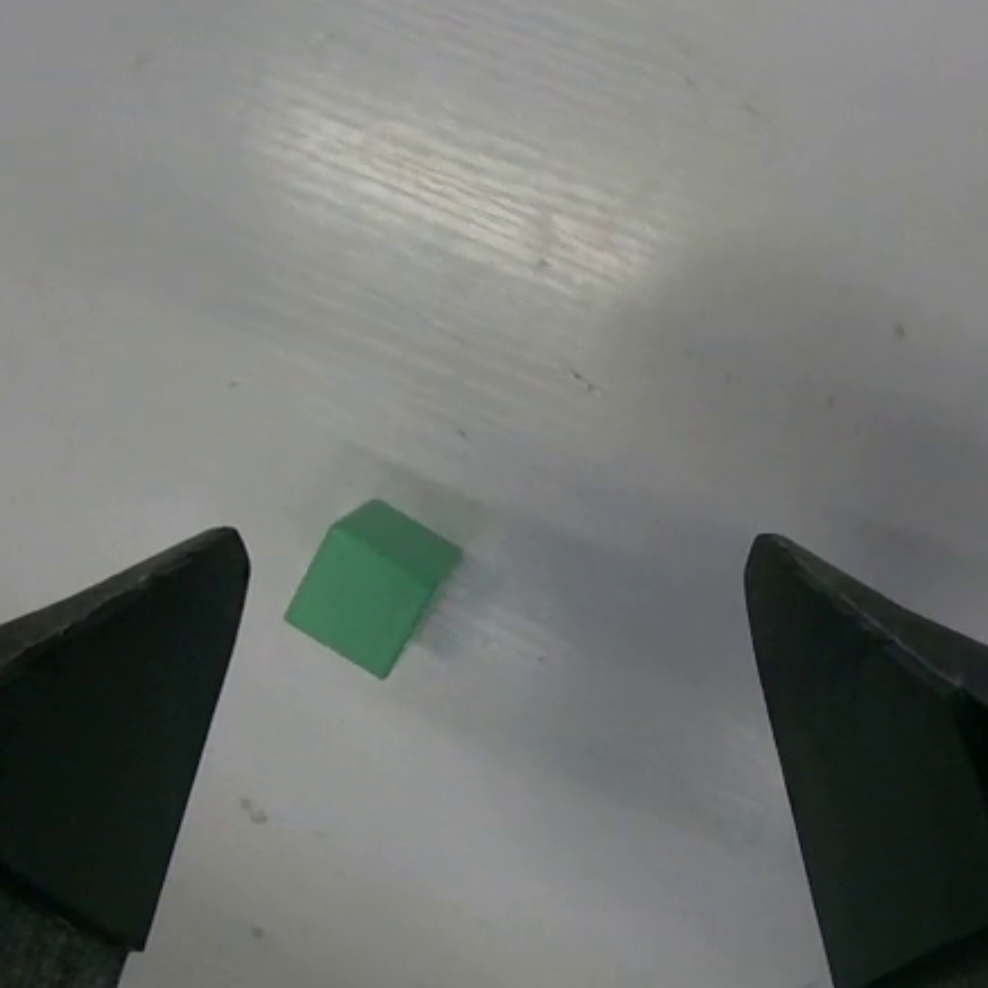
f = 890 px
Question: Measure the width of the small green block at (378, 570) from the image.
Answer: 0.030 meters

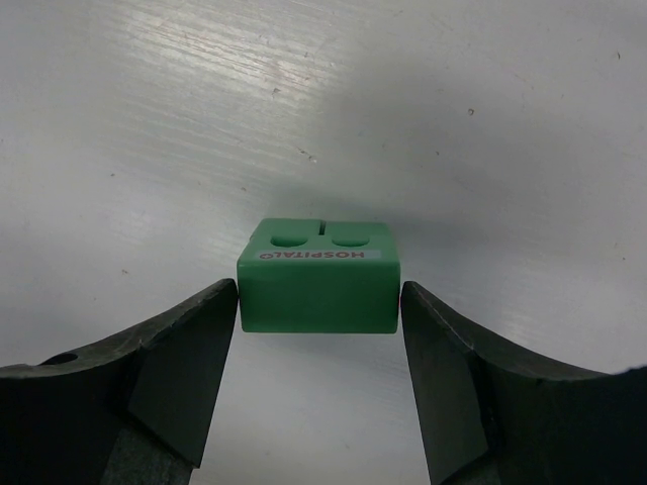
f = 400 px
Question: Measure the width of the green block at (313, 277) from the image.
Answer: 0.058 meters

